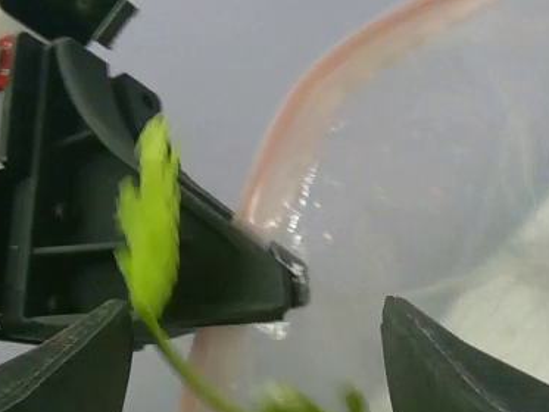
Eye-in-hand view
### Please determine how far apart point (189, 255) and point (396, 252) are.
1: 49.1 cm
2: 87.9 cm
1: 49.1 cm

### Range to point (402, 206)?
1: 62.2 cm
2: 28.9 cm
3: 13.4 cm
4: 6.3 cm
1: 62.2 cm

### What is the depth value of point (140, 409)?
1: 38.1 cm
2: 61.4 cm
2: 61.4 cm

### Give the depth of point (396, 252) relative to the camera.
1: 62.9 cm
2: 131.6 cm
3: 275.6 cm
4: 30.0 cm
1: 62.9 cm

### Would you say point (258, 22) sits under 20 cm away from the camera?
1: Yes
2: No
2: No

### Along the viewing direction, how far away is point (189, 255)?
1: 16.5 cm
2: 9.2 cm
1: 16.5 cm

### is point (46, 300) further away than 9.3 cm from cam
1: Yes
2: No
1: Yes

